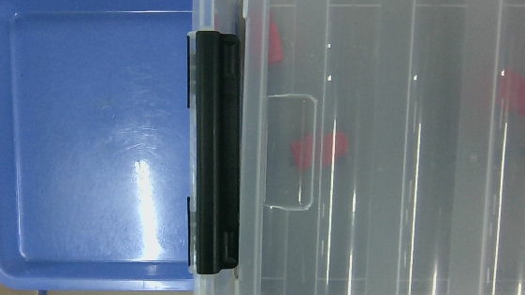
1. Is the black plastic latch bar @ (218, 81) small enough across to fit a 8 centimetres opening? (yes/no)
yes
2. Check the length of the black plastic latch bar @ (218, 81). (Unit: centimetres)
17.6
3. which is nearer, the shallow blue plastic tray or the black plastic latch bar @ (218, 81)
black plastic latch bar
